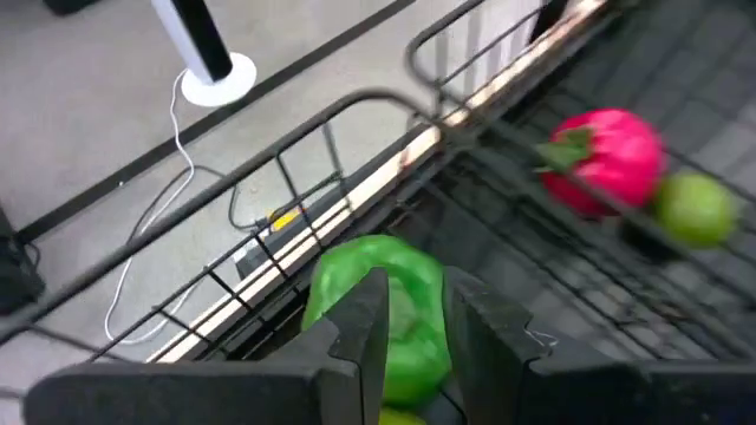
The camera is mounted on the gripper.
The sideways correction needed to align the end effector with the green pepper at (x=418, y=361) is 6 mm right.
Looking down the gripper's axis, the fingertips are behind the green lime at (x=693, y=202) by 121 mm.
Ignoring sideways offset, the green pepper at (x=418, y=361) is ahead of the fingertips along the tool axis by 37 mm.
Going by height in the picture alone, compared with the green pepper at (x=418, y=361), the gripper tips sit higher.
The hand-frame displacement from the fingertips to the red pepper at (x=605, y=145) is 122 mm right, 18 mm up and 129 mm forward.
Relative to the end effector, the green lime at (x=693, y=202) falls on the right.
